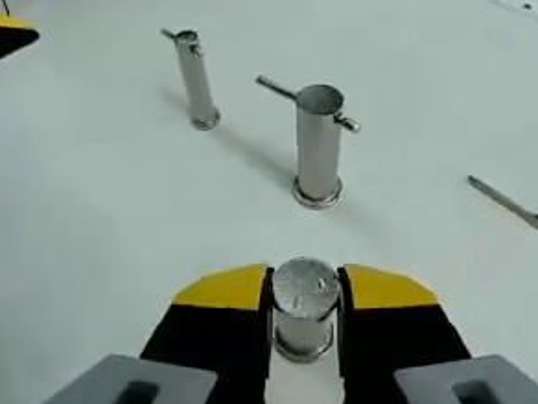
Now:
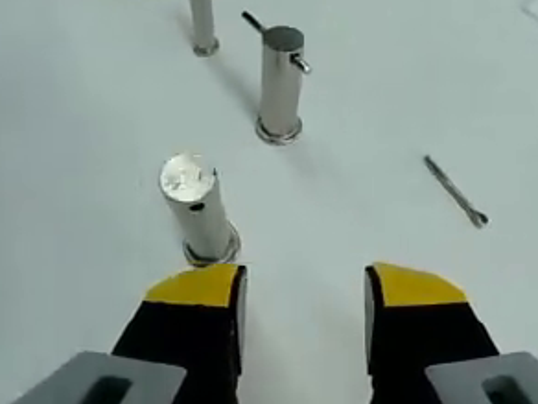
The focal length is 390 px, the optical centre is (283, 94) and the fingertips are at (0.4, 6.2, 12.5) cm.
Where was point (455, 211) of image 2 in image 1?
[510, 220]
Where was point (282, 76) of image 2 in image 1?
[322, 138]
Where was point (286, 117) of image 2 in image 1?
[327, 178]
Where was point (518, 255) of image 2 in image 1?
out of view
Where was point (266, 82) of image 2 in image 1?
[303, 147]
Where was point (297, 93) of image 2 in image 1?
[337, 152]
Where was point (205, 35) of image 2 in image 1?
[203, 107]
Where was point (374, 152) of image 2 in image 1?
[418, 186]
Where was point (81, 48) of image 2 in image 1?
[69, 147]
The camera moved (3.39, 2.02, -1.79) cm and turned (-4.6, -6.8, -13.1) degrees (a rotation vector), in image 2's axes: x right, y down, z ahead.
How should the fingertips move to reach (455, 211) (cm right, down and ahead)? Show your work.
In image 1: (510, 220)
Lens distortion: too large to triangulate
Depth by eye ≈ 18.6 cm
Right of the camera ≈ 9.1 cm
Down from the camera ≈ 6.2 cm
From the fingertips = (right, down, depth) − fingertips = (9.1, 6.2, 18.6) − (0.4, 6.2, 12.5) = (8.7, 0.0, 6.1) cm
Between the fingers? no
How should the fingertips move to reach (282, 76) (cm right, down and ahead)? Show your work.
In image 1: (322, 138)
Lens distortion: small
With the camera's turn undone = (322, 138) rotated by (4.6, 6.8, 13.1) degrees = (361, 120)
Disparity in x = 361 − 282 = 79 px
Pixels from centre = 361 − 283 = 78 px
Depth = (focal length × move right − pixels from centre × move ahead) / disparity = (390 × 3.39 − 78 × (-1.79)) / 79 = (1322.1 − (-139.62)) / 79 = 1461.72 / 79 = 18.5 cm
Right of the camera = (x − centre x) × depth / focal length = (282 − 283) × 18.5 / 390 = 0.0 cm
Down from the camera = (y − centre y) × depth / focal length = (76 − 94) × 18.5 / 390 = -0.9 cm
From the fingertips = (right, down, depth) − fingertips = (0.0, -0.9, 18.5) − (0.4, 6.2, 12.5) = (-0.4, -7.1, 6.0) cm
Between the fingers? no
